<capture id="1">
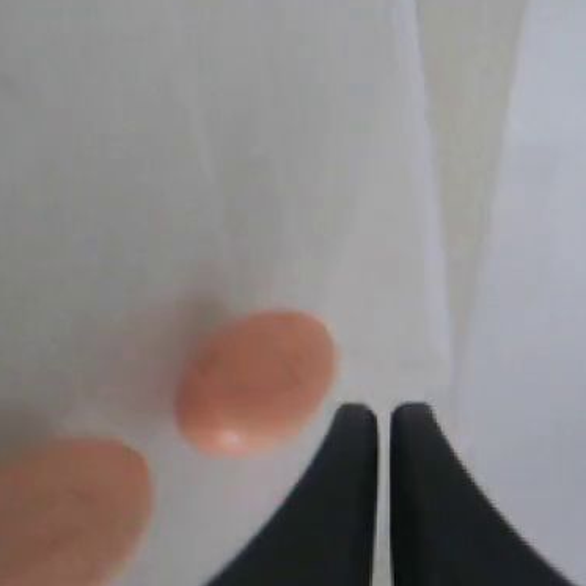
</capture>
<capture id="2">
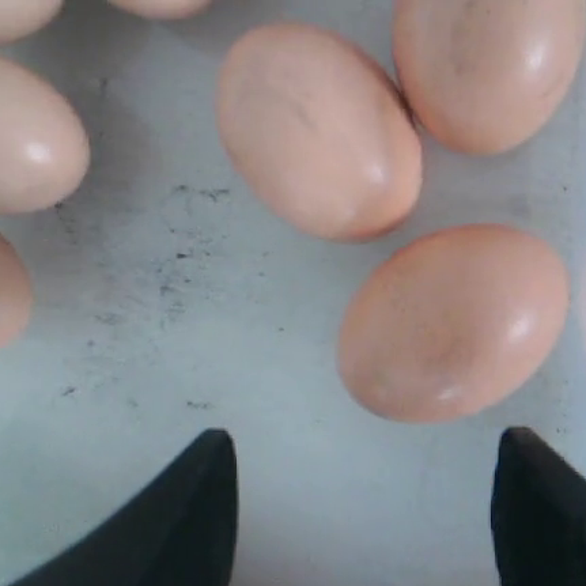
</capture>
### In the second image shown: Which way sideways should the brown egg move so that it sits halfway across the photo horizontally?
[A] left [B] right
A

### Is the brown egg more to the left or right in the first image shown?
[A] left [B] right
A

